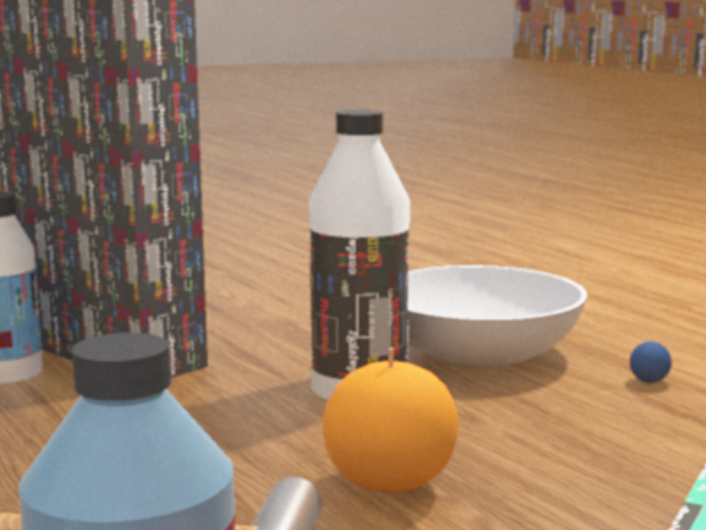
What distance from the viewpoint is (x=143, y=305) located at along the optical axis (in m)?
0.766

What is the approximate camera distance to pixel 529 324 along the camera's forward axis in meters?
0.764

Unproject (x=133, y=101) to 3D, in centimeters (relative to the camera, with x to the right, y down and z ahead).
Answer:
(-13.6, -10.1, 73.5)

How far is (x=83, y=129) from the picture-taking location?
0.771 m

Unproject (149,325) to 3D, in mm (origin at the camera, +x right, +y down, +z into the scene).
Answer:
(-133, 40, 772)

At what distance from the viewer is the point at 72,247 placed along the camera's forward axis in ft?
2.637

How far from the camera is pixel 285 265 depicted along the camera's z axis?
3.648 ft

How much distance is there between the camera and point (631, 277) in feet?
3.479

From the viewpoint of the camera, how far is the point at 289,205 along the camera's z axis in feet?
4.627

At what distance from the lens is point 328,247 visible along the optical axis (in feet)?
2.381

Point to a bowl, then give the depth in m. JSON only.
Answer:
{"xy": [490, 301], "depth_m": 0.896}
